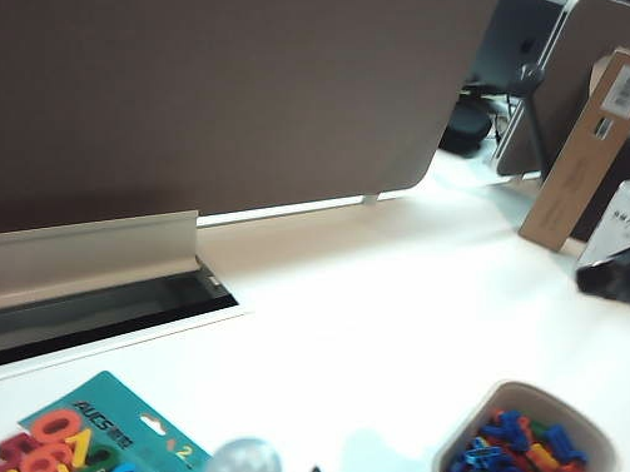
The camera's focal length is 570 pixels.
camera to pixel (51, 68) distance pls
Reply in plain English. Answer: The depth of pixel (51, 68) is 46.8 cm.
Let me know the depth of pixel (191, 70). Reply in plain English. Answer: Relative to the camera, pixel (191, 70) sits at a depth of 54.2 cm.
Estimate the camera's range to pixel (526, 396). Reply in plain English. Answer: The range from the camera to pixel (526, 396) is 49.9 cm.
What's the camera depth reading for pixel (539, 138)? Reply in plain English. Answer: The distance between the lens and pixel (539, 138) is 88.5 cm.
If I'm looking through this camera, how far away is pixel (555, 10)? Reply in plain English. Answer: Along the camera's viewing axis, pixel (555, 10) is 122.1 cm out.
